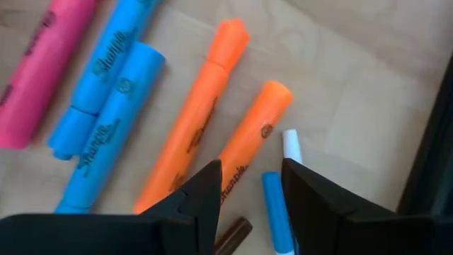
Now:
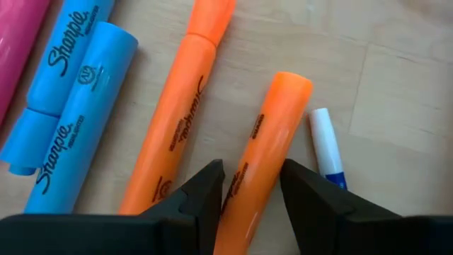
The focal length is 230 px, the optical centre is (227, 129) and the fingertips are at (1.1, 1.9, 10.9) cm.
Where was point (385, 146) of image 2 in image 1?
[348, 164]
